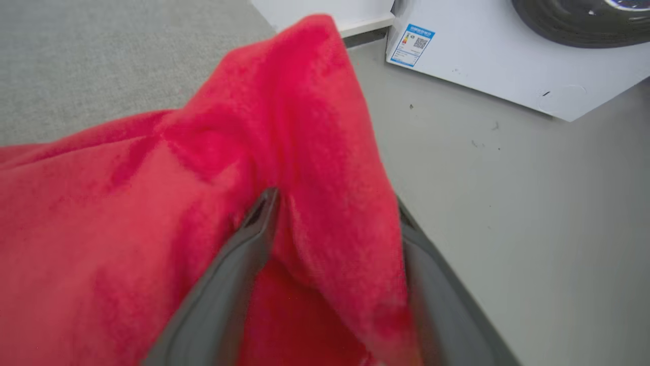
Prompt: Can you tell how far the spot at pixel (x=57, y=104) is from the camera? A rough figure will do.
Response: 12cm, roughly.

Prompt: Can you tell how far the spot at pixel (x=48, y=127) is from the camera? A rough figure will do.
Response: 12cm, roughly.

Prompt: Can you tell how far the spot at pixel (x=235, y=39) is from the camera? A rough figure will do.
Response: 19cm, roughly.

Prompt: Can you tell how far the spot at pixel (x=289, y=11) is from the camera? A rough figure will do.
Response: 50cm, roughly.

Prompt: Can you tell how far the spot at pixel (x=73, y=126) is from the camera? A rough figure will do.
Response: 12cm, roughly.

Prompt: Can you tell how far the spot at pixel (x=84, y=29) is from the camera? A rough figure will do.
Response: 16cm, roughly.

